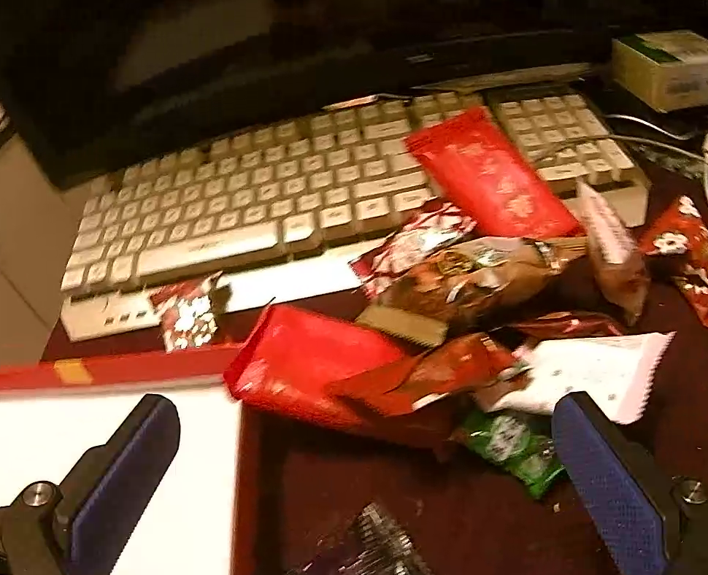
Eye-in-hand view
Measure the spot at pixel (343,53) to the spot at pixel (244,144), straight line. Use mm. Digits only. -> 105
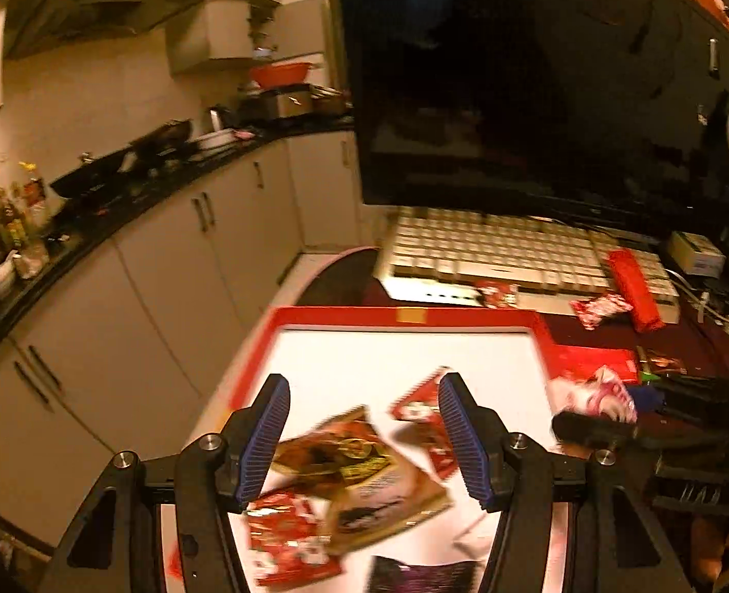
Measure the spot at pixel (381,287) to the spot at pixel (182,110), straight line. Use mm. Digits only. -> 1652
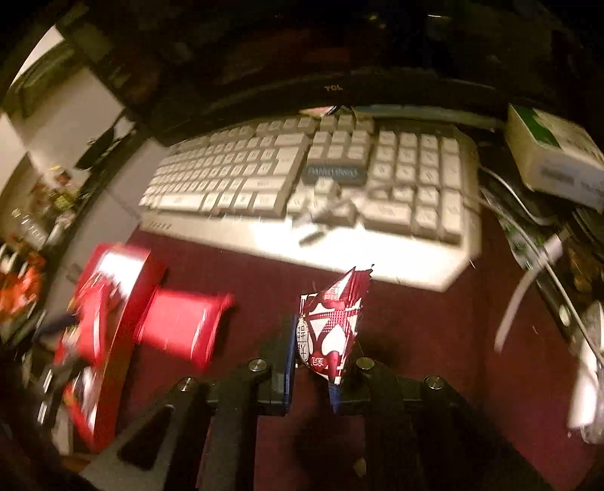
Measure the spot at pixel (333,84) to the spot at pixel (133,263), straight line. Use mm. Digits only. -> 328
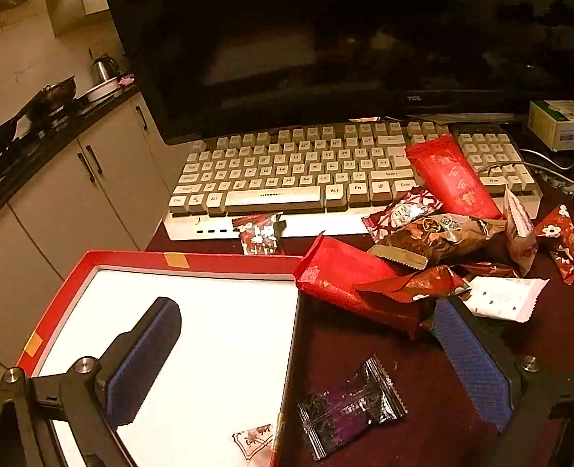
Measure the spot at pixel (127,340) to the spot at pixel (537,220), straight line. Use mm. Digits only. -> 353
